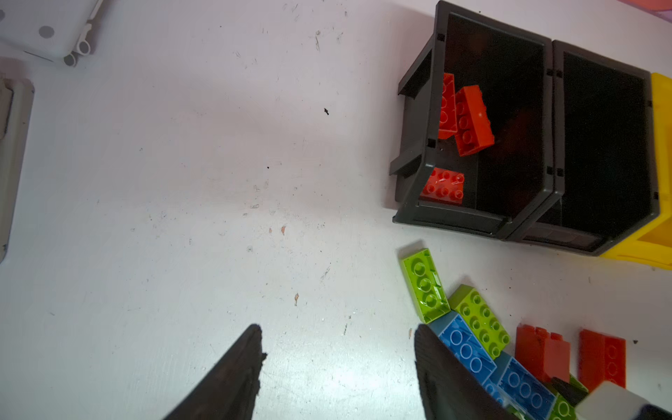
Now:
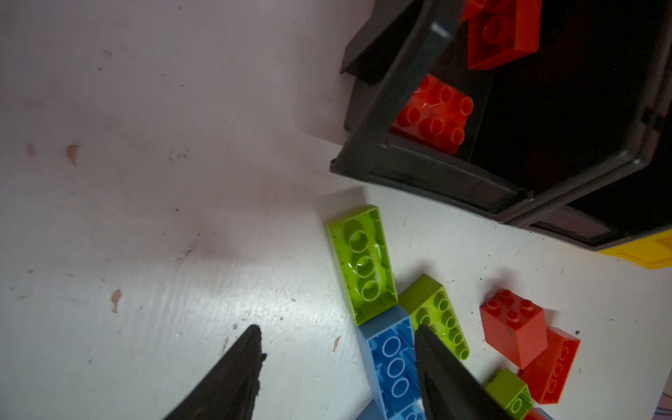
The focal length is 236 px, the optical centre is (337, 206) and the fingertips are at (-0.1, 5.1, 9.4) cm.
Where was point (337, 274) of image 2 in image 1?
[408, 290]
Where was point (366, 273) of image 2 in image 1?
[426, 289]
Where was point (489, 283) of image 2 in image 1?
[518, 291]
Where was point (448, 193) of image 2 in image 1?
[460, 225]
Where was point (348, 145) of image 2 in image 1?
[400, 209]
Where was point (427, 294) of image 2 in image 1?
[465, 294]
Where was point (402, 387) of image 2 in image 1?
[477, 364]
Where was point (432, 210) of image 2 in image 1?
[456, 238]
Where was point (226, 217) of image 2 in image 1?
[342, 253]
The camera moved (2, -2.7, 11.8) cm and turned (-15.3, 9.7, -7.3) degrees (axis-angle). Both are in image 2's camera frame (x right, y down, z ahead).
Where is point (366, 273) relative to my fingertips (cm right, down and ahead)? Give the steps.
Match in image 1: (426, 289)
Lens distortion: small, but non-square pixels can throw off triangulation
Depth ≈ 14.5 cm
Right of the camera ≈ 1.8 cm
Down from the camera ≈ 3.8 cm
Offset = (right, down, depth) - fingertips = (1.8, 3.8, 14.5) - (-0.1, 5.1, 9.4) = (1.9, -1.3, 5.1) cm
Is that point where the fingertips would close? no
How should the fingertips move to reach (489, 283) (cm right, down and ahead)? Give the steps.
Match in image 1: (518, 291)
Lens distortion: small
Corrected for the turn = (518, 291) rotated by (15.3, -9.7, 7.3) degrees = (446, 236)
Parallax in y = 236 - 283 = -47 px
Pixels from centre = 236 - 206 = 30 px
Depth = (focal length * move down - pixels from centre * move ahead) / parallax = (236 * (-2.7) - 30 * 11.8) / (-47) = (-637.2 - 354) / (-47) = -991.2 / (-47) = 21.1 cm
Right of the camera ≈ 13.6 cm
Down from the camera ≈ 6.5 cm
Offset = (right, down, depth) - fingertips = (13.6, 6.5, 21.1) - (-0.1, 5.1, 9.4) = (13.7, 1.4, 11.7) cm
Is that point where the fingertips would close? no
